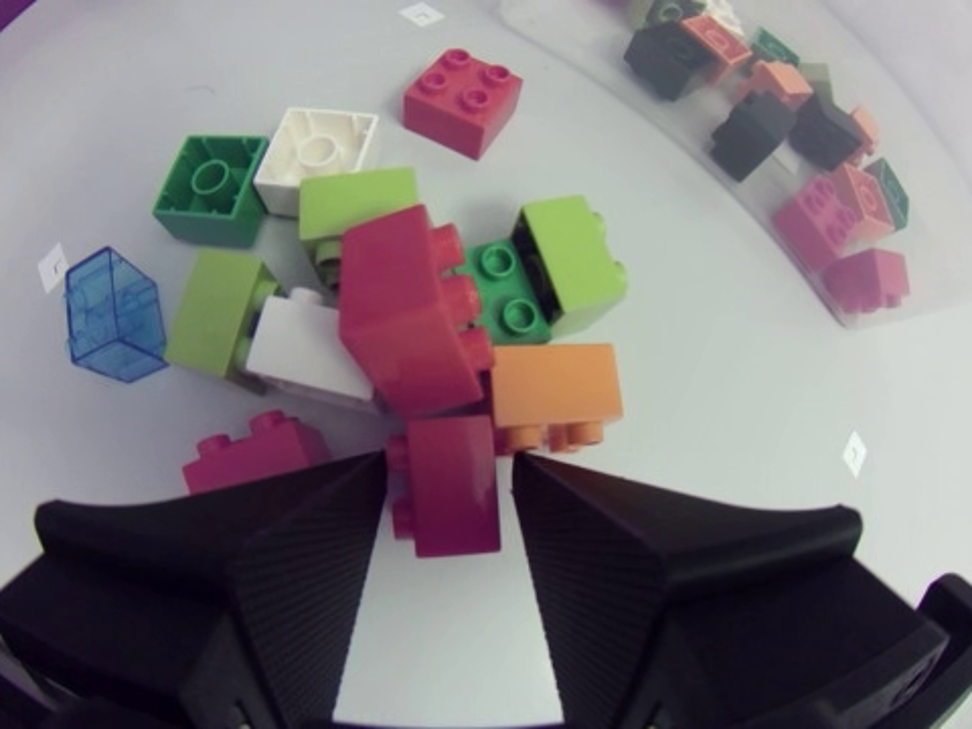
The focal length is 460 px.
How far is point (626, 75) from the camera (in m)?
0.157
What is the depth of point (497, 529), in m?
0.093
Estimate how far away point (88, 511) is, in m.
0.038
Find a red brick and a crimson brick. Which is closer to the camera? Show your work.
Red brick: at (458, 98), depth ~ 14.1 cm
Crimson brick: at (450, 487), depth ~ 9.4 cm
Depths: 9.4 < 14.1
Answer: crimson brick
